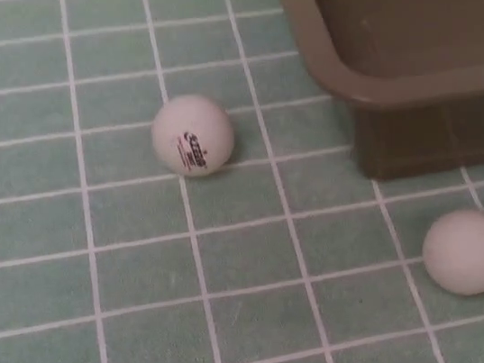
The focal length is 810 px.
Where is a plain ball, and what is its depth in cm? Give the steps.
Pixel: (469, 251)
Edge pixels: (467, 209), (467, 294)
Size in the image = 294 - 209 = 85 px
Actual size ≈ 3.8 cm
Depth = focal length * actual size / size in the image = 810 * 3.8 / 85 = 36.2 cm
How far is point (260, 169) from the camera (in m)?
0.419
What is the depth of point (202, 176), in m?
0.415
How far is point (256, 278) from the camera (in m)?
0.381
